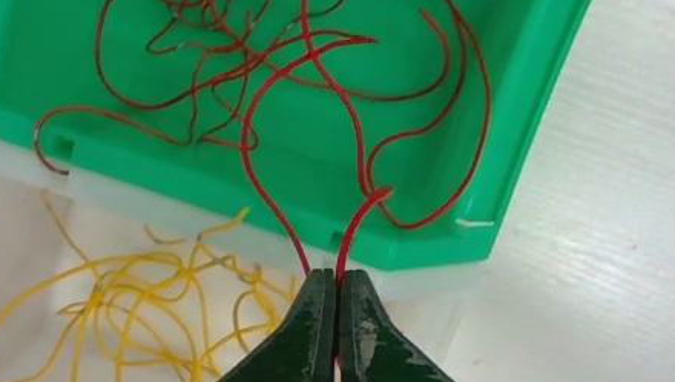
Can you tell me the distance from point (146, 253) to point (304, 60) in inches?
4.22

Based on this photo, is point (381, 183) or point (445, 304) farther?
point (381, 183)

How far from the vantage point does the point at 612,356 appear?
28.8cm

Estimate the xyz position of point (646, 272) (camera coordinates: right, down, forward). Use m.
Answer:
(0.131, 0.035, 0.278)

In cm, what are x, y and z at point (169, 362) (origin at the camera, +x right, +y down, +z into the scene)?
(-7.5, 7.7, 29.5)

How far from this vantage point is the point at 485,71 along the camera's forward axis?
0.768 feet

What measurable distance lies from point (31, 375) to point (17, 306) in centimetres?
3.5

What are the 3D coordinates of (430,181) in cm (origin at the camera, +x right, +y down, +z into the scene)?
(3.6, -0.3, 25.4)

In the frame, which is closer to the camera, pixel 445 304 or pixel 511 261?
pixel 445 304

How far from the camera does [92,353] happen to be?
29.0 cm

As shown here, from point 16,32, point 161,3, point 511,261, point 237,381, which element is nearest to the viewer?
point 237,381

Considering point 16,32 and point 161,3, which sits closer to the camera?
point 16,32

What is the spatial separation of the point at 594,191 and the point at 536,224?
27 millimetres

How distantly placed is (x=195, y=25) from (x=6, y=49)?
0.078m

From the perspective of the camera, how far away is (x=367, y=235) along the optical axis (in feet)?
0.657

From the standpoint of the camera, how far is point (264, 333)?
292mm

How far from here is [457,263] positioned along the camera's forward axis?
23.2cm

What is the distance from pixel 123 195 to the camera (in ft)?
0.667

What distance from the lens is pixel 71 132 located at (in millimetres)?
199

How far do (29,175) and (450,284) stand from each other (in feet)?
0.468

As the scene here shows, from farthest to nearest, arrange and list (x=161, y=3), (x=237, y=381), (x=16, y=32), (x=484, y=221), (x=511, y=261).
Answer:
(x=511, y=261)
(x=161, y=3)
(x=484, y=221)
(x=16, y=32)
(x=237, y=381)

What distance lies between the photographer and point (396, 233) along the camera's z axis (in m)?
0.208

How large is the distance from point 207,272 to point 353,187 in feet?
0.276
